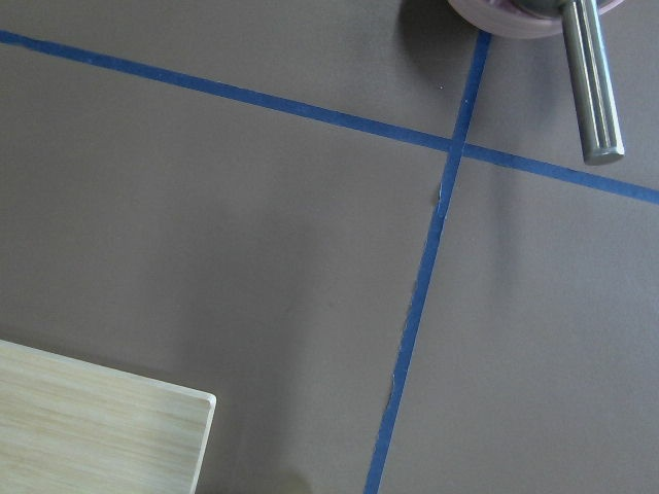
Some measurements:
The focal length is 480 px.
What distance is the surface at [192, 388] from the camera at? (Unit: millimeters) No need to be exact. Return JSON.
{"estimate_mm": 360}

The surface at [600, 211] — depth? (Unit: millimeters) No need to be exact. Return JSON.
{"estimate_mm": 362}

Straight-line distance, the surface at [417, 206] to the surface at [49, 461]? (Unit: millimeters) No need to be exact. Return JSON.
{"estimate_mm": 331}

